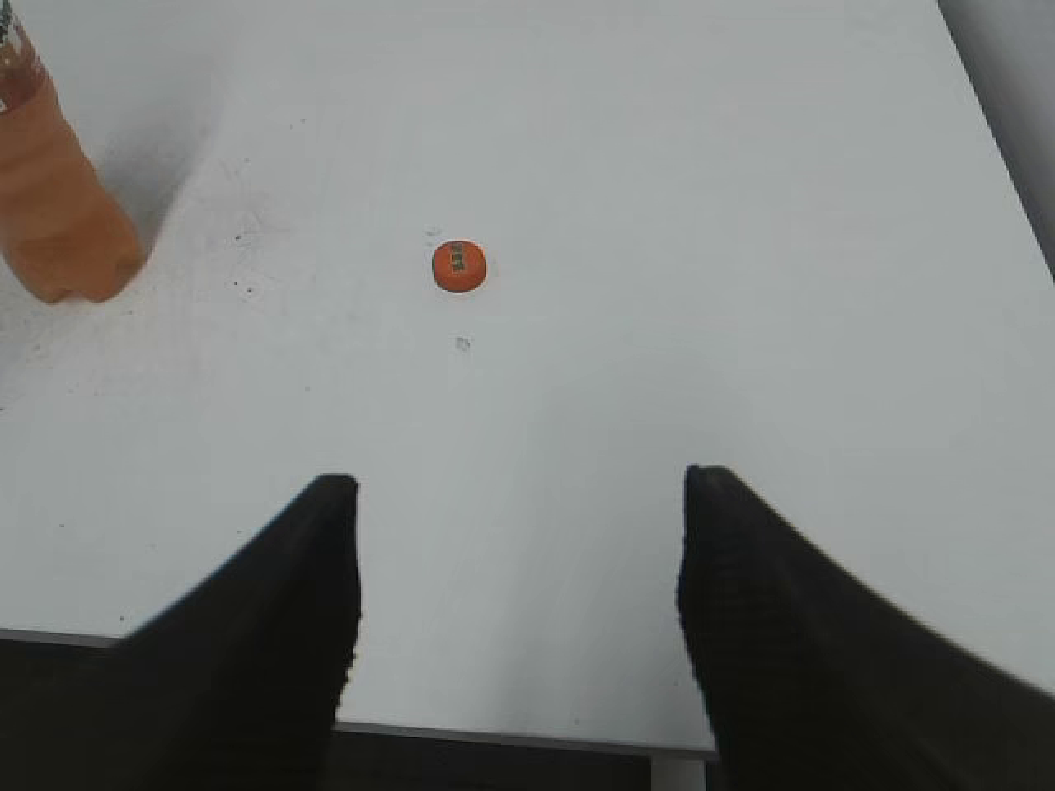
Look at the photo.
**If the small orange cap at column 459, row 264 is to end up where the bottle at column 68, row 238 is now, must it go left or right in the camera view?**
left

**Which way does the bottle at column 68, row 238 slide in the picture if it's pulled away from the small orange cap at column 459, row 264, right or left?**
left

